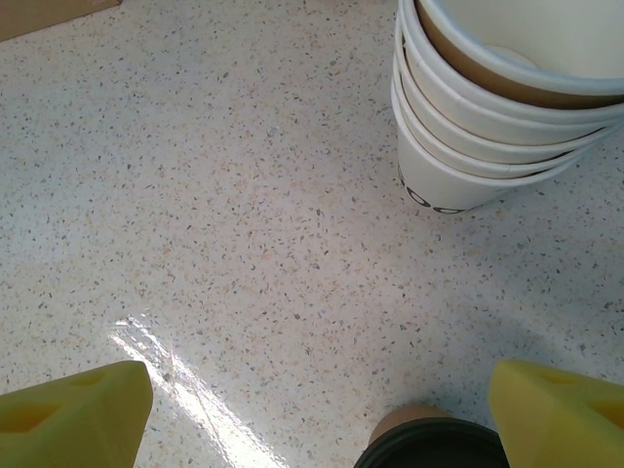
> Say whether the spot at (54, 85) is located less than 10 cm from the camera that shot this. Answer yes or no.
No.
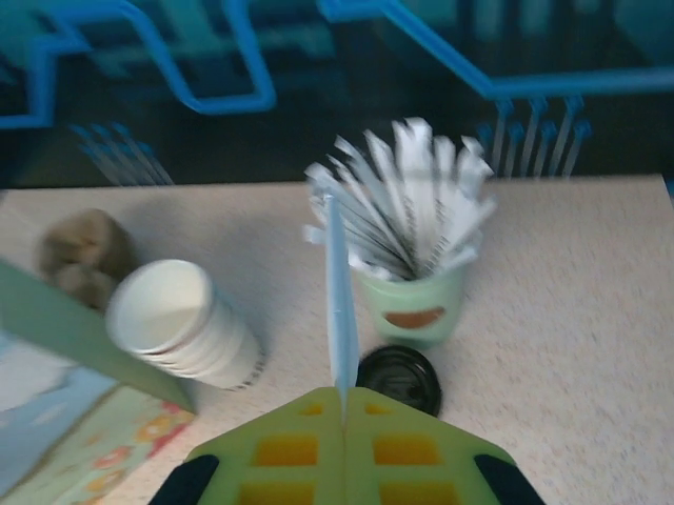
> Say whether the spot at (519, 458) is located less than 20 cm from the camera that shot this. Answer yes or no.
No.
